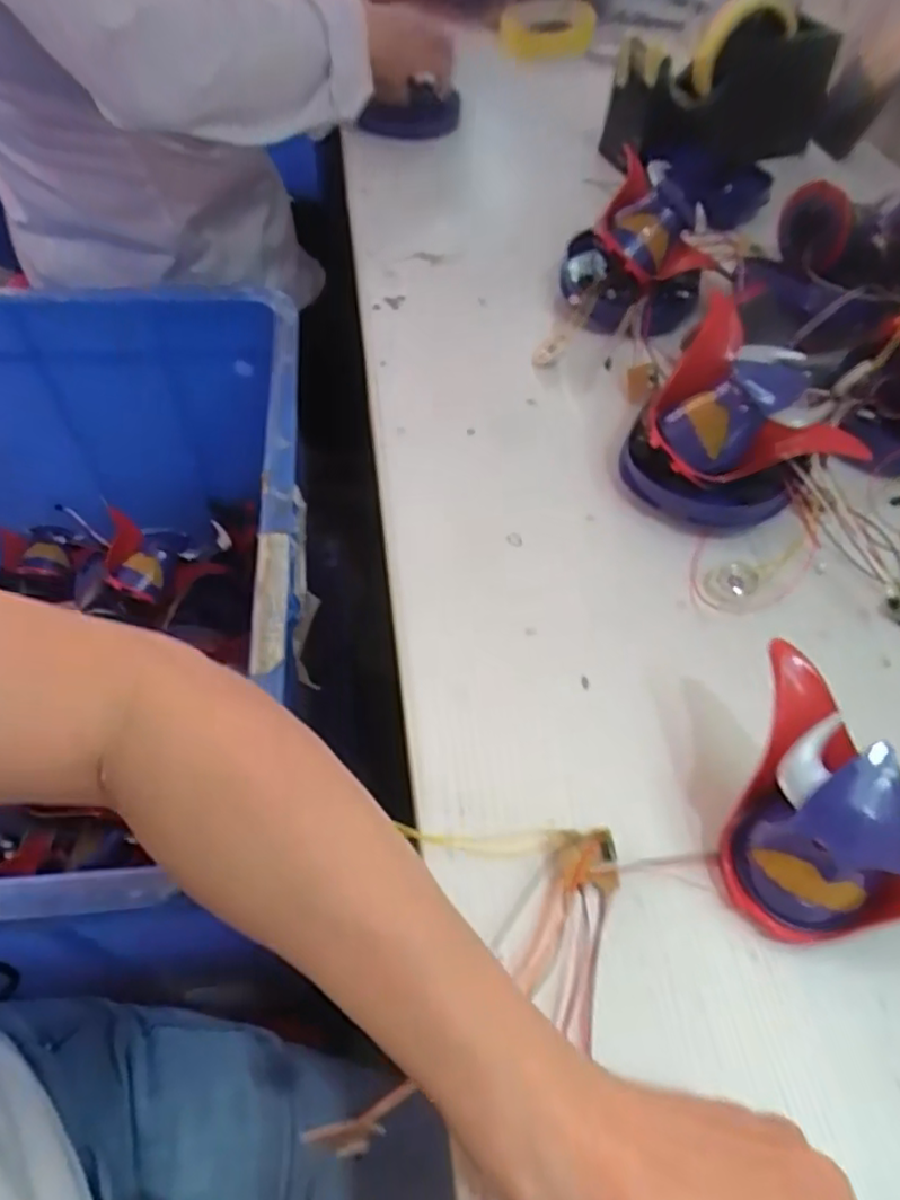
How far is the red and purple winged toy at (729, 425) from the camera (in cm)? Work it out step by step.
Edges: (707, 299), (870, 461)
Physical size ≈ 13.5 cm
Size in the image = √((870 − 707)² + (461 − 299)²) = 230 px
Focal length ≈ 720 px
Depth = focal length × physical size / size in the image = 720 × 13.5 / 230 = 42.3 cm
